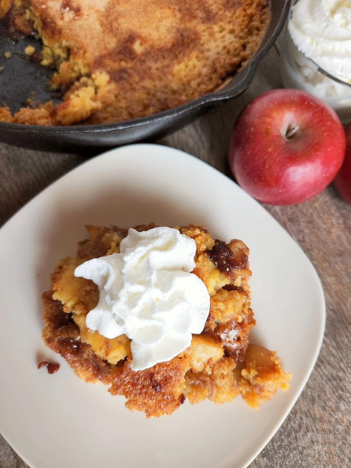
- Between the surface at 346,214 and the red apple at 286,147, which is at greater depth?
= surface at 346,214
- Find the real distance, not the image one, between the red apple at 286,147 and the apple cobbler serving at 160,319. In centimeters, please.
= 13.4
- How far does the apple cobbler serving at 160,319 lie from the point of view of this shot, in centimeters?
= 26.1
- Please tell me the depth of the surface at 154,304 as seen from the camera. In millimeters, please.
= 259
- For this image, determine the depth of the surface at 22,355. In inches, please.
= 11.8
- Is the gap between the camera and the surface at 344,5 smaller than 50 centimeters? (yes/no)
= yes
